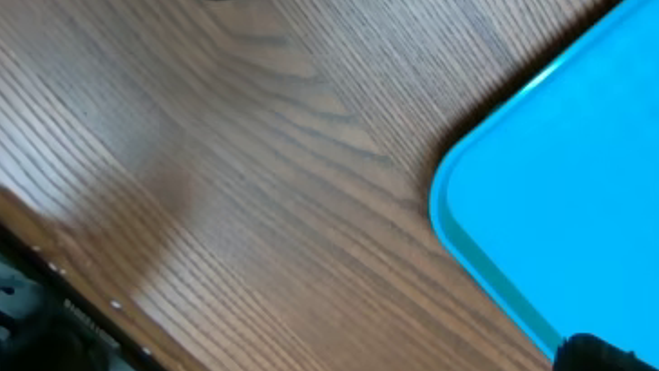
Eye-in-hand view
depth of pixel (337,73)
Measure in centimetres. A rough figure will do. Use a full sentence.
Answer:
The distance from the camera to pixel (337,73) is 33 centimetres.
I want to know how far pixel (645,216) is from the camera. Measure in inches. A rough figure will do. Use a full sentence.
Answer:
From the viewpoint of this photo, pixel (645,216) is 15 inches away.
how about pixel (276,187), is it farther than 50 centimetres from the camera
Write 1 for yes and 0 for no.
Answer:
0
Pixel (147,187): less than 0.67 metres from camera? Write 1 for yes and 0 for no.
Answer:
1
